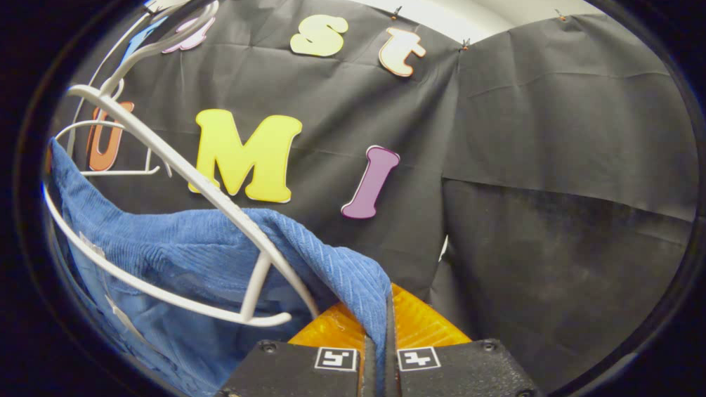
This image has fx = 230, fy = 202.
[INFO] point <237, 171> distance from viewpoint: 22.7in
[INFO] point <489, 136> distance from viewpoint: 21.0in
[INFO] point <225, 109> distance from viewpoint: 21.1in
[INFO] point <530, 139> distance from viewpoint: 16.4in
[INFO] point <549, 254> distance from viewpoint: 12.8in
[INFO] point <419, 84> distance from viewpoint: 26.1in
